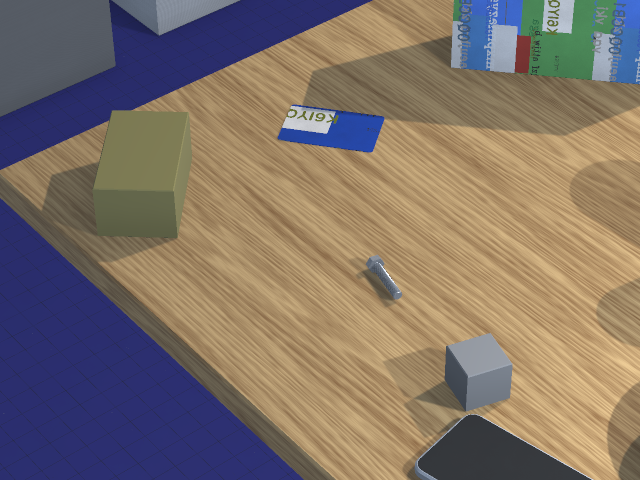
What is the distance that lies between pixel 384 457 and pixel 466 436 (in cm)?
6.1

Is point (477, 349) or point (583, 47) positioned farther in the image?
point (583, 47)

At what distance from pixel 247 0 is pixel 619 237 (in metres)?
2.10

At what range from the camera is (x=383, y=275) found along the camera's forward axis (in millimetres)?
1427

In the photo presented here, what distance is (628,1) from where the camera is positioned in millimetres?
1584

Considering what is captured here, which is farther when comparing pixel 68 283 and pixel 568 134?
pixel 68 283

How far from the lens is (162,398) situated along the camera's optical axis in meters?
2.66

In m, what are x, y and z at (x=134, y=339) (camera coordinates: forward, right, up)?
(2.756, -0.285, -0.153)

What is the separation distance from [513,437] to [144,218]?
1.210 ft

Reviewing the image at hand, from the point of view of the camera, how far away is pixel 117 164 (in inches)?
58.01

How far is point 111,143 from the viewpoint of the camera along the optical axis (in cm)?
149.5

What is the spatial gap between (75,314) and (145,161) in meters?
1.36

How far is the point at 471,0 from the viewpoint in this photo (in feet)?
5.29

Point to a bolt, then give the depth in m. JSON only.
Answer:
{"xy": [383, 275], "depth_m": 1.427}

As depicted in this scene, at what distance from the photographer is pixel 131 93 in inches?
128.06

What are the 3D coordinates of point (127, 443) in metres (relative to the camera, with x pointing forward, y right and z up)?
(2.589, -0.278, -0.294)

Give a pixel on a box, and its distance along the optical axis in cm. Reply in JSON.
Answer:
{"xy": [143, 174], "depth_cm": 146.3}

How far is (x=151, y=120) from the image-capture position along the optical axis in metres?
1.52

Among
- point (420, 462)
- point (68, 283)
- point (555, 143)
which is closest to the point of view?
point (420, 462)
